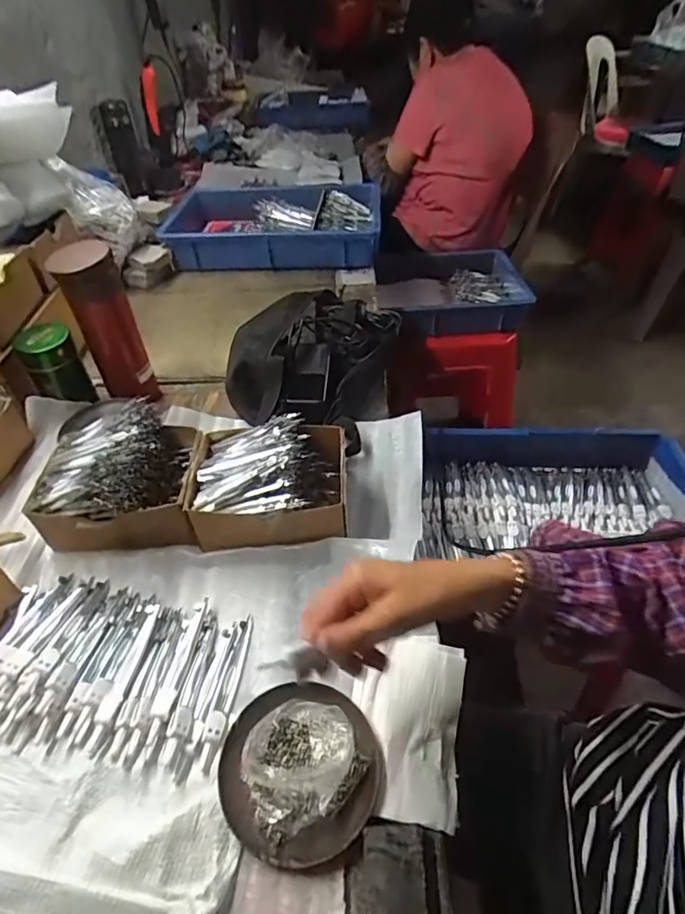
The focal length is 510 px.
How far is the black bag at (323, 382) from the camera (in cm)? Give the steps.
Edge pixels: (230, 346), (387, 393)
True span: about 23.3 cm
Apparent span = sqrt((387 - 230)^2 + (393 - 346)^2) = 164 px
Depth = focal length * true span / apparent span = 510 * 23.3 / 164 = 72.5 cm
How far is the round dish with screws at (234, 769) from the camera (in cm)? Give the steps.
Edge pixels: (301, 683), (301, 871)
True span: about 13.9 cm
Apparent span = 871 - 683 = 188 px
Depth = focal length * true span / apparent span = 510 * 13.9 / 188 = 37.7 cm
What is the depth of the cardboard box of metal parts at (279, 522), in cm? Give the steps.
Edge pixels: (184, 495), (347, 494)
True span: about 17.7 cm
Apparent span = sqrt((347 - 184)^2 + (495 - 494)^2) = 163 px
Depth = focal length * true span / apparent span = 510 * 17.7 / 163 = 55.4 cm
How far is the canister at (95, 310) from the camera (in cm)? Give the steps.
Edge pixels: (71, 242), (152, 401)
True span: about 23.3 cm
Apparent span = sqrt((152 - 71)^2 + (401 - 242)^2) = 178 px
Depth = focal length * true span / apparent span = 510 * 23.3 / 178 = 66.8 cm
